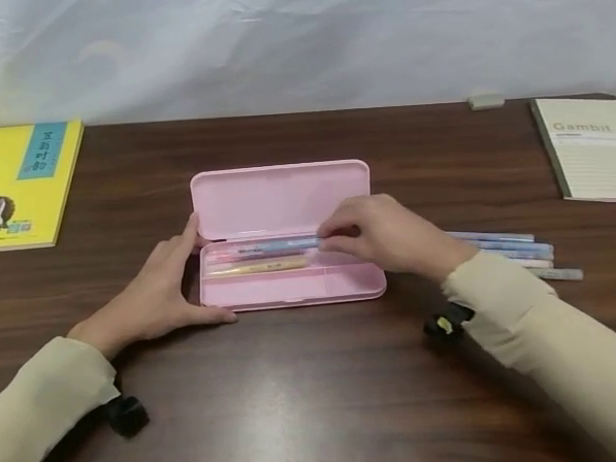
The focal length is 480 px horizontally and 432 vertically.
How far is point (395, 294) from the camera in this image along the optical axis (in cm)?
53.8

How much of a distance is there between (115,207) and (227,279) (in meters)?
0.20

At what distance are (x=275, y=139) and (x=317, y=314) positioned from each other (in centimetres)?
29.0

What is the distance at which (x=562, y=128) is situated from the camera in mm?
688

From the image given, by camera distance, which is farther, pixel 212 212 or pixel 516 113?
pixel 516 113

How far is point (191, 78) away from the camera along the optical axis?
61.9 cm

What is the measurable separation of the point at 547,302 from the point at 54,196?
56.6 centimetres

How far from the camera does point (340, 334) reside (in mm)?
515

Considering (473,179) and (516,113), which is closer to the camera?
(473,179)

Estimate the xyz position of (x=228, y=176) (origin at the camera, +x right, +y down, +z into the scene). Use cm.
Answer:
(-8.9, -6.8, 52.8)

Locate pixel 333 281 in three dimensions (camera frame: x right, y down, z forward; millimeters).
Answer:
(27, 62, 547)

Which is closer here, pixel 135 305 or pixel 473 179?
pixel 135 305

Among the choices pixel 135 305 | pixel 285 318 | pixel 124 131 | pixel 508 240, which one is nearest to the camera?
pixel 135 305

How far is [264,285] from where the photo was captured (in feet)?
1.78

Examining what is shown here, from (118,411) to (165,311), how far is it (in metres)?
0.10

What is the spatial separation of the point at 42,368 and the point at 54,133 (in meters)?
0.41

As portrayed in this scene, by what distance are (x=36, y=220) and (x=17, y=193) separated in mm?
67

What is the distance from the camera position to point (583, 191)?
2.035ft

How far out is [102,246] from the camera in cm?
57.5

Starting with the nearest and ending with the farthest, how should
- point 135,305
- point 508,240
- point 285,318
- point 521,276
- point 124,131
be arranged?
point 521,276 < point 135,305 < point 285,318 < point 508,240 < point 124,131

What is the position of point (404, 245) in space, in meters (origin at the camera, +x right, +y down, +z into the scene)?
(0.087, 0.014, 0.448)

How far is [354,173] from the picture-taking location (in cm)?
54.5

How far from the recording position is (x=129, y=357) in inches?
19.31
